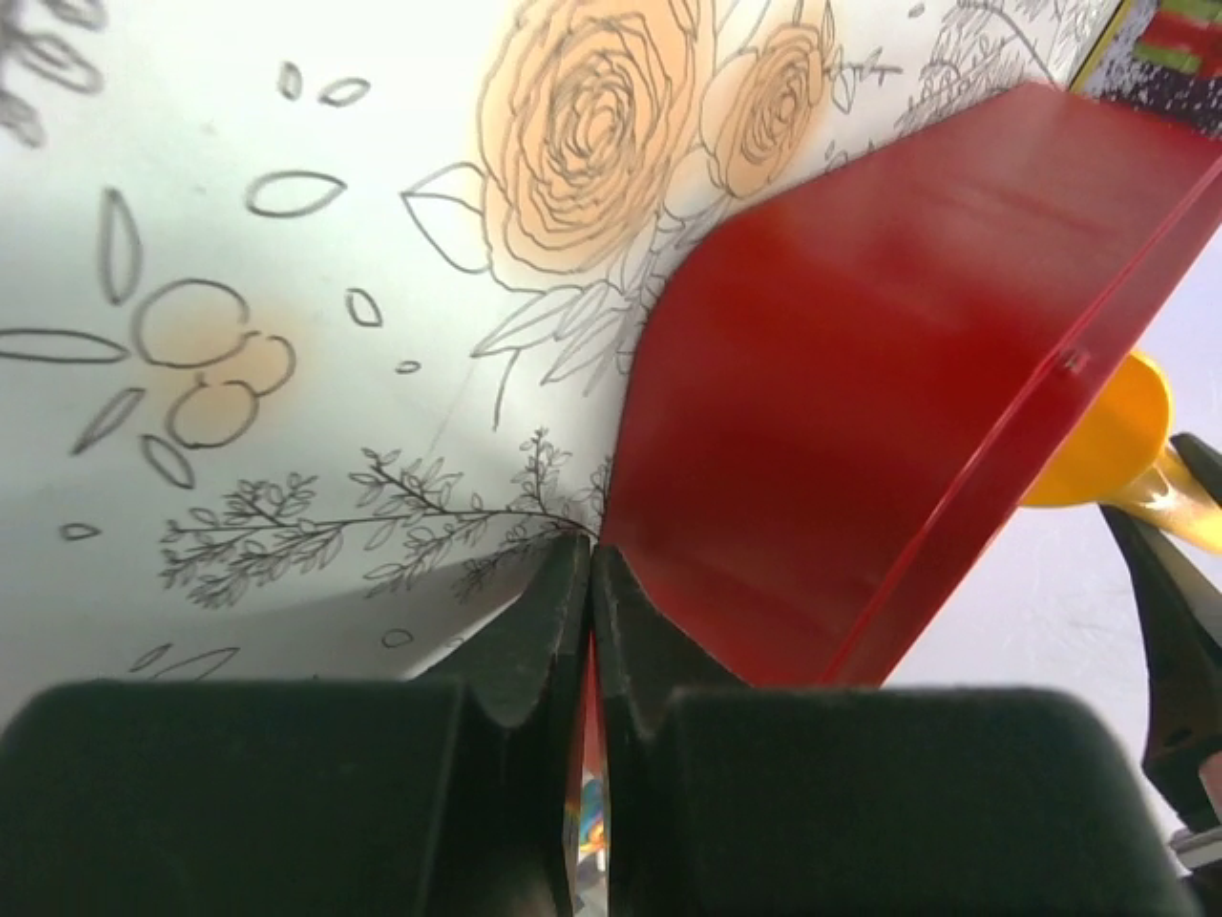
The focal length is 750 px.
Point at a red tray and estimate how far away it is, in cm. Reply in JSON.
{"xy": [871, 358], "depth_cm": 10.1}
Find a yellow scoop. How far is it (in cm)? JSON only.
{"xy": [1117, 459], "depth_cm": 22.7}
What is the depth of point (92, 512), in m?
0.067
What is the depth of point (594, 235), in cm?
9.9
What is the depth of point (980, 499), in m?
0.096
